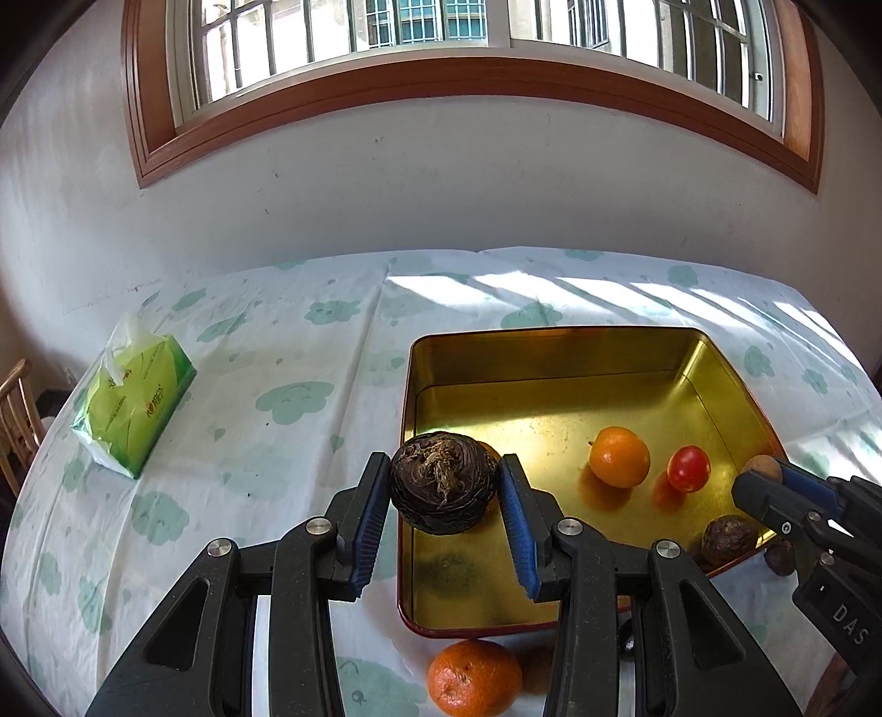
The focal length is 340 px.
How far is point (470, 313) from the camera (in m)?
0.326
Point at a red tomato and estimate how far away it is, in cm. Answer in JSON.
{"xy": [690, 464], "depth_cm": 16.0}
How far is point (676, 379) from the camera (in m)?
0.242
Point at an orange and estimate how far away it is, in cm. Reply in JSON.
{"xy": [620, 456], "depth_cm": 16.9}
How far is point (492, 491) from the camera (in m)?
0.108
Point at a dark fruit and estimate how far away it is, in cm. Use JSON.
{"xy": [442, 488], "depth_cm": 9.8}
